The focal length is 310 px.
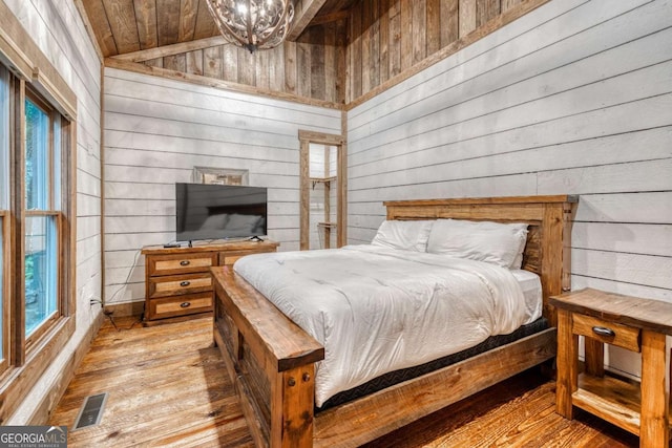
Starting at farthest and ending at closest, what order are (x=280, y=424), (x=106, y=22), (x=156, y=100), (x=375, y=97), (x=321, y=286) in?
(x=375, y=97)
(x=156, y=100)
(x=106, y=22)
(x=321, y=286)
(x=280, y=424)

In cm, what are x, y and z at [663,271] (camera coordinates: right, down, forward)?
(182, 26, 174)

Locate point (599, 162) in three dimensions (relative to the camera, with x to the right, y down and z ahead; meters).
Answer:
(1.68, -0.40, 1.99)

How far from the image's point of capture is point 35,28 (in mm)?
1480

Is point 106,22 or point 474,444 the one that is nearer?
point 474,444

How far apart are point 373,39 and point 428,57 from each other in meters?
1.21

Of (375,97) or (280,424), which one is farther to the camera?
(375,97)

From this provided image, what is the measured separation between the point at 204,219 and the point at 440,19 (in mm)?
3206

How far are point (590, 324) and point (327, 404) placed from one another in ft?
4.60

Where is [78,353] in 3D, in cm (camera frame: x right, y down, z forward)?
(-181, 91, 219)

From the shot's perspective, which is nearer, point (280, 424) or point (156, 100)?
point (280, 424)

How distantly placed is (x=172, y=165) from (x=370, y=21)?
10.3 ft

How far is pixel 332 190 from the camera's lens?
19.5ft

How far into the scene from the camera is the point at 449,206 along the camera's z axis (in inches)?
114

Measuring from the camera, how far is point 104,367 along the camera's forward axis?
2209 mm

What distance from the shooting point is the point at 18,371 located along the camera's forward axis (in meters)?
1.32

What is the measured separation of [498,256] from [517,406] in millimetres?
913

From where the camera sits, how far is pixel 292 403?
1.08 meters

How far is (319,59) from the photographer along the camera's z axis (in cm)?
451

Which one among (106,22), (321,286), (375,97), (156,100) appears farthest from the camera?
(375,97)

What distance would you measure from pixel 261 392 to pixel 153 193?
9.44 feet

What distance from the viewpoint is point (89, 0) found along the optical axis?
2.34 m

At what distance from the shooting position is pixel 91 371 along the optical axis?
2.15 meters
